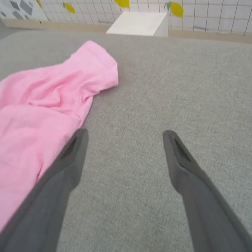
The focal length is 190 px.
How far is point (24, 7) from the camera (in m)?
1.170
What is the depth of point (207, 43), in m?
0.314
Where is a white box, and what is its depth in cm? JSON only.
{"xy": [139, 23], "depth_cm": 79.2}
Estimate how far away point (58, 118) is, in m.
0.250
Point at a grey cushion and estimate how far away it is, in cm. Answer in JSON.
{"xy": [237, 105], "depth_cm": 22.7}
